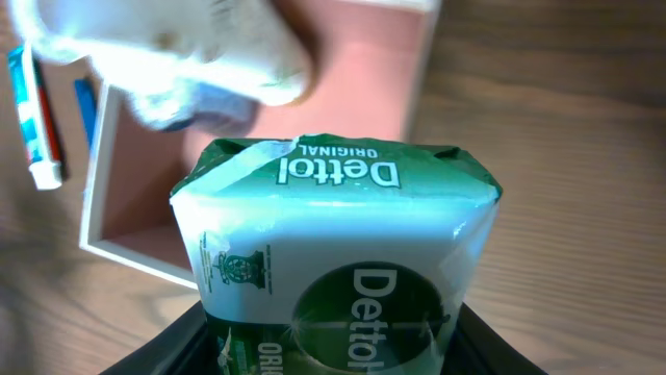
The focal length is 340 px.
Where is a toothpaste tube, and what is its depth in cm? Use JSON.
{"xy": [37, 129], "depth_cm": 31.6}
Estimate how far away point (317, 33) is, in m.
0.273
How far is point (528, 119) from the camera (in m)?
0.252
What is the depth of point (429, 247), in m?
0.056
